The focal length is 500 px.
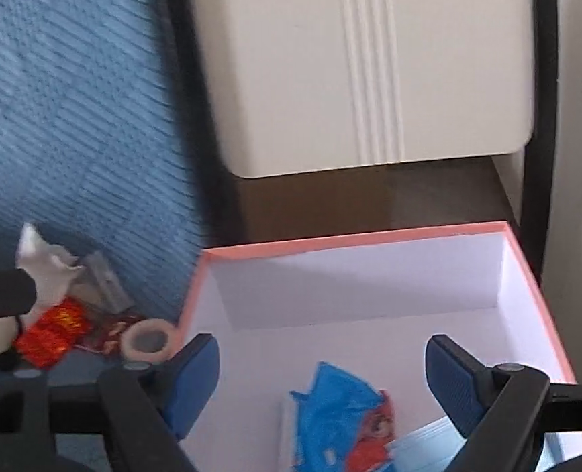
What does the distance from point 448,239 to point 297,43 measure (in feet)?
0.76

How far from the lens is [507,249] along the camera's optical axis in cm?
45.4

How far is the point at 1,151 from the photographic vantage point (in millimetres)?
501

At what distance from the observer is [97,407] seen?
0.277ft

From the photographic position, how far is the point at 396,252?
483 mm

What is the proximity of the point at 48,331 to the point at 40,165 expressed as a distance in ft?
0.69

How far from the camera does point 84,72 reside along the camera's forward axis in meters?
0.44

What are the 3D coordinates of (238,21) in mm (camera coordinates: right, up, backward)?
(-47, 184, -401)

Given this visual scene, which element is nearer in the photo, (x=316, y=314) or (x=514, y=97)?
(x=514, y=97)

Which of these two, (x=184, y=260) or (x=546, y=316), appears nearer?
(x=546, y=316)

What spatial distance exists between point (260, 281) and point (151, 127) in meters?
0.19

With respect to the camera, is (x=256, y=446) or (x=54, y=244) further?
(x=54, y=244)

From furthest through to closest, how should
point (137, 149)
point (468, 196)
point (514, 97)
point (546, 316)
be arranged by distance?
point (468, 196) → point (137, 149) → point (514, 97) → point (546, 316)

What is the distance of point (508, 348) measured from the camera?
46.7 cm

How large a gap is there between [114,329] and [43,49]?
325 millimetres

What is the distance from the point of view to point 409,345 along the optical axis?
0.50 meters

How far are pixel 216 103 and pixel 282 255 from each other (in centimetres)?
16.0

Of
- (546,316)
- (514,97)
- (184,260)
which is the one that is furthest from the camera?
(184,260)

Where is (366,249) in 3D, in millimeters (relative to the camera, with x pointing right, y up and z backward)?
(74, -13, -482)

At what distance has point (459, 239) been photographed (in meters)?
0.47

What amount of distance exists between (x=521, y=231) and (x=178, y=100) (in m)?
0.37

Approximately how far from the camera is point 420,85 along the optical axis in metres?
0.42

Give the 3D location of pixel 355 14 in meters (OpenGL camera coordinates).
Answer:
(0.052, 0.188, -0.391)
